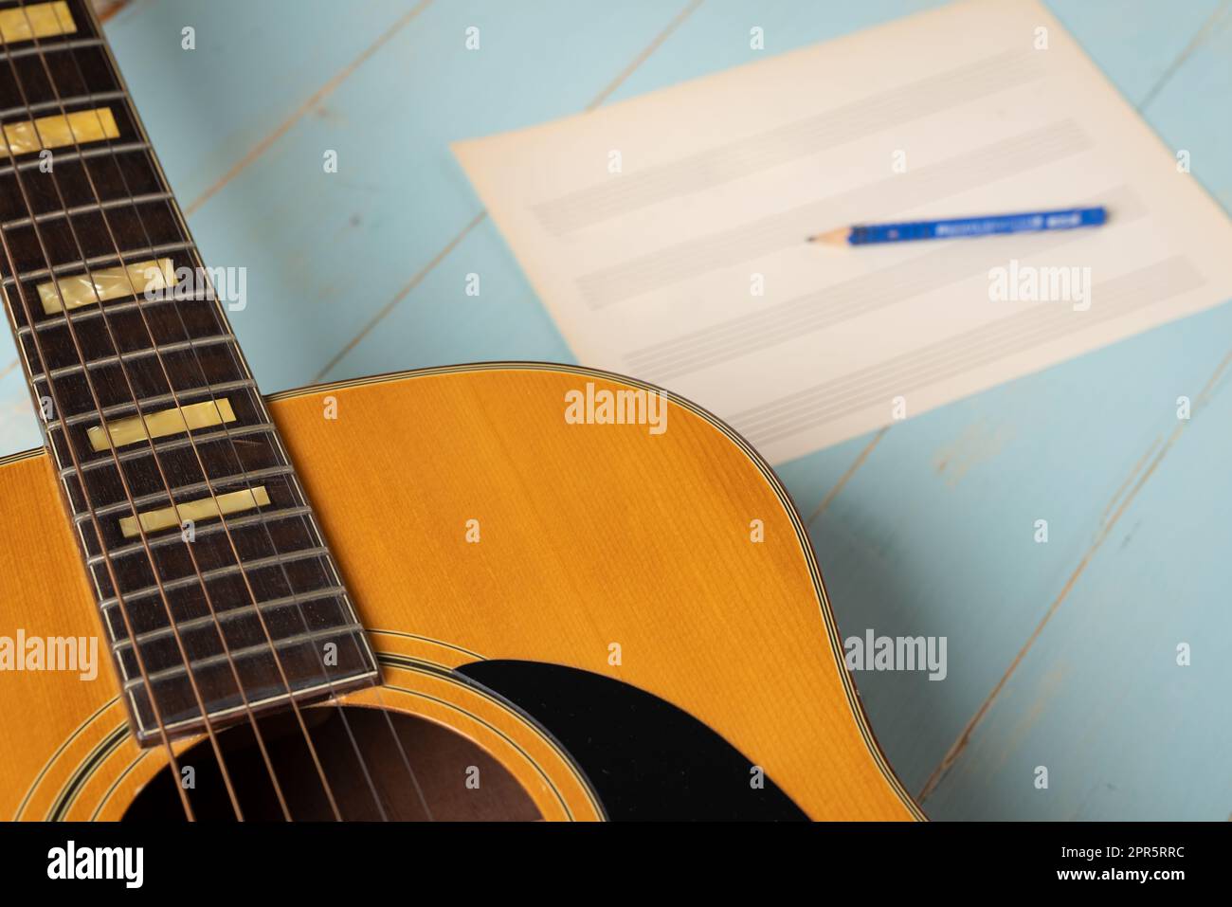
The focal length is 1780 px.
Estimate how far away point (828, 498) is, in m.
0.59
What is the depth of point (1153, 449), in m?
0.60
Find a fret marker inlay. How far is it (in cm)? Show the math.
Position in the image: (195, 510)
Edges: (119, 529), (269, 495)
Span in pixels = √((269 − 119)² + (529 − 495)²) = 154 px
Real span ≈ 4.1 cm
Distance = focal length × real span ÷ span in pixels = 1780 × 4.1 ÷ 154 = 47.4 cm
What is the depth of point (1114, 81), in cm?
68.7
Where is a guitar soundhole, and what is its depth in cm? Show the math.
Position in the image: (343, 770)
Edges: (147, 784), (509, 772)
Span in pixels = √((509 − 147)² + (784 − 772)²) = 362 px
Real span ≈ 9.7 cm
Distance = focal length × real span ÷ span in pixels = 1780 × 9.7 ÷ 362 = 47.7 cm
